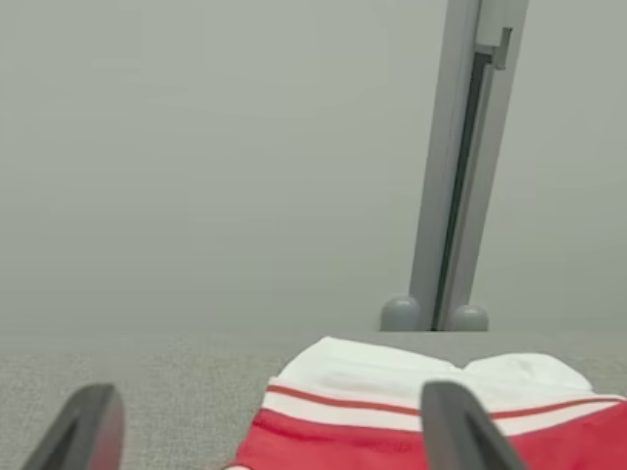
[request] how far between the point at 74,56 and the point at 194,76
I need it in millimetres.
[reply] Estimated: 104 millimetres.
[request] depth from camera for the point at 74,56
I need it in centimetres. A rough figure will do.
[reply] The depth is 67 centimetres.
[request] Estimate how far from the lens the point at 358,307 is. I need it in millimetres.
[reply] Somewhere near 790 millimetres.
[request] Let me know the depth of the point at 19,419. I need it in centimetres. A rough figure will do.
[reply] 34 centimetres from the camera.
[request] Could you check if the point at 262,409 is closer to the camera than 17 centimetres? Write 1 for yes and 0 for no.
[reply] 0
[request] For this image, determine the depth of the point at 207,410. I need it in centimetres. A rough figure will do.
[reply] Roughly 35 centimetres.
